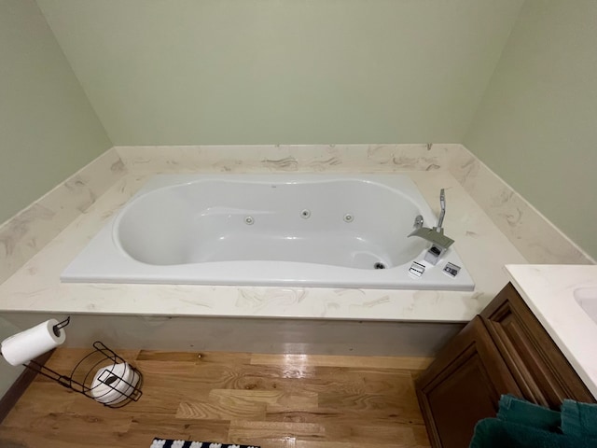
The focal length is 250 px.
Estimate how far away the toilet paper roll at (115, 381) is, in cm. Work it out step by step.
Edges: (90, 386), (138, 386)
Actual size ≈ 19.3 cm
Size in the image = 138 - 90 = 48 px
Depth = focal length · actual size / size in the image = 250 · 19.3 / 48 = 100.5 cm
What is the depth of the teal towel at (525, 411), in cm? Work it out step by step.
Edges: (498, 406), (561, 421)
Actual size ≈ 11.7 cm
Size in the image = √((561 - 498)² + (421 - 406)²) = 65 px
Depth = focal length · actual size / size in the image = 250 · 11.7 / 65 = 45.0 cm
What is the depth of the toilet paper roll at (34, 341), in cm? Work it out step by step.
Edges: (0, 352), (68, 323)
Actual size ≈ 21.6 cm
Size in the image = √((68 - 0)² + (352 - 323)²) = 74 px
Depth = focal length · actual size / size in the image = 250 · 21.6 / 74 = 73.0 cm
